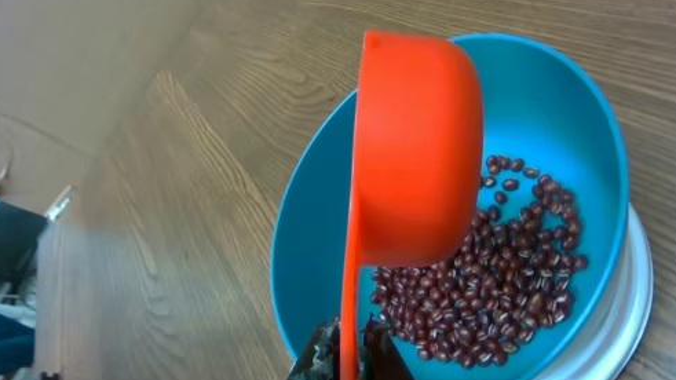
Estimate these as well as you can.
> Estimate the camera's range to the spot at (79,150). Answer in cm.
87.8 centimeters
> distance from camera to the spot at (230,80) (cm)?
62.8 centimeters
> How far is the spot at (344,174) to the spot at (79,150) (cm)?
79.6 centimeters
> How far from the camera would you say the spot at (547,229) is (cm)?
20.2 centimeters
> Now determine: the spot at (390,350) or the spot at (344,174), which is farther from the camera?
The spot at (344,174)
